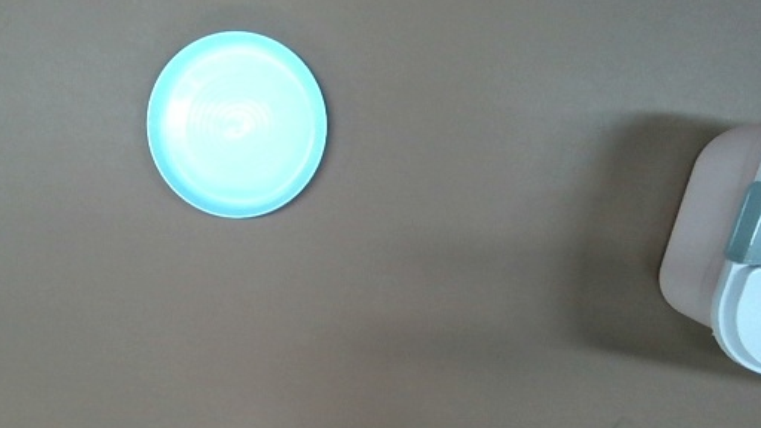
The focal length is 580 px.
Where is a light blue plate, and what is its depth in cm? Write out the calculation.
Location: (237, 116)
Edge pixels: (237, 31), (237, 217)
Apparent span = 217 - 31 = 186 px
Real span ≈ 18.5 cm
Depth = focal length * real span / apparent span = 580 * 18.5 / 186 = 57.7 cm
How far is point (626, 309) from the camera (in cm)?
62.6
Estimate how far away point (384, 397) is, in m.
0.659
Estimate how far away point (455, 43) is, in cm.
57.8
